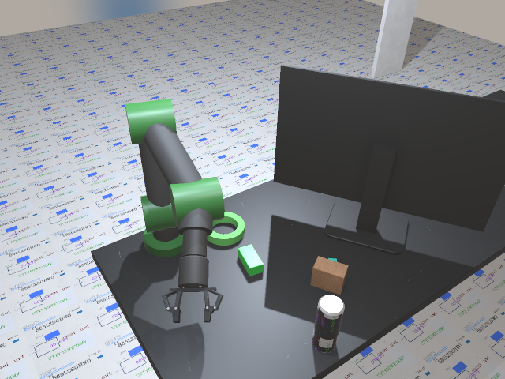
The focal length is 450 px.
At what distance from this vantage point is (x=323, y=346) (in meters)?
0.951

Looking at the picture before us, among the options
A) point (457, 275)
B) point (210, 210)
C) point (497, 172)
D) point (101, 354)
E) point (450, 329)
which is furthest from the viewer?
point (450, 329)

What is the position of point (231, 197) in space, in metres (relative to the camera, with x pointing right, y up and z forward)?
(-0.065, -0.026, 1.390)

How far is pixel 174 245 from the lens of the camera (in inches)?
46.07

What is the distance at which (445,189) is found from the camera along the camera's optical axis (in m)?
1.133

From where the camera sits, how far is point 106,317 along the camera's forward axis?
1892 millimetres

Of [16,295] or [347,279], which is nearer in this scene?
[347,279]

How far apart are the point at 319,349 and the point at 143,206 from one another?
1.743ft

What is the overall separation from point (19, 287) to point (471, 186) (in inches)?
73.78

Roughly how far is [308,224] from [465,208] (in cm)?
41.4

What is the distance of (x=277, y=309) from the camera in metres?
1.056

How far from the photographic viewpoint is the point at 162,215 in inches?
43.96

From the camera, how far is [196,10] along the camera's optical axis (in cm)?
545.6

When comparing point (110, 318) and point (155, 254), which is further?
point (110, 318)

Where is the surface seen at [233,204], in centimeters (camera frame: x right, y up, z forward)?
(-5.9, -4.4, 136.6)

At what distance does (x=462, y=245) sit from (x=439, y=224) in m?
0.092

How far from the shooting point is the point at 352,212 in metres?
1.333
